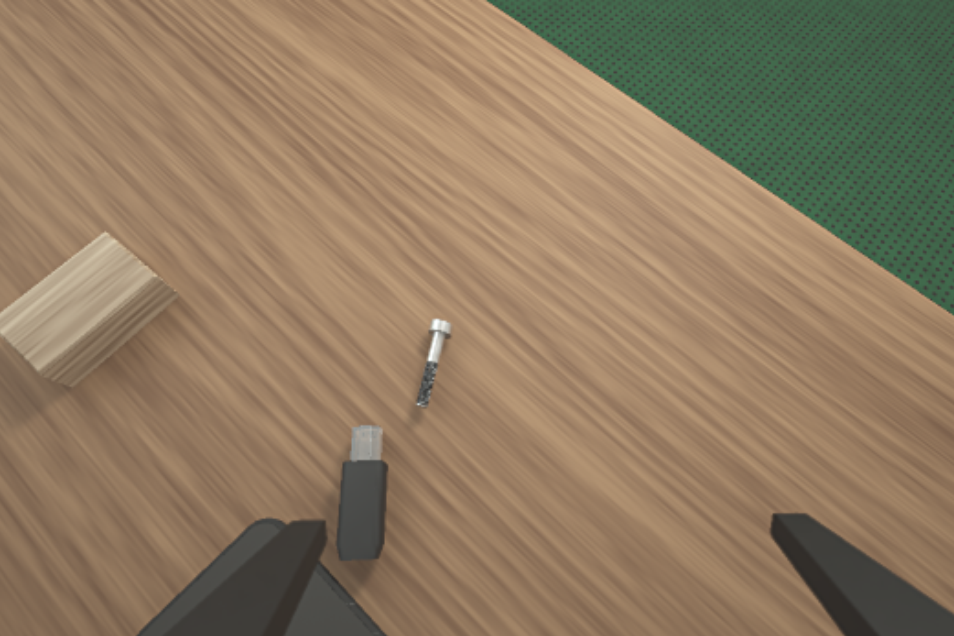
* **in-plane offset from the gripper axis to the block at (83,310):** 19.5 cm to the left and 1.5 cm up
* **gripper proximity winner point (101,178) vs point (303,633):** point (303,633)
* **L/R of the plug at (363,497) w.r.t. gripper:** left
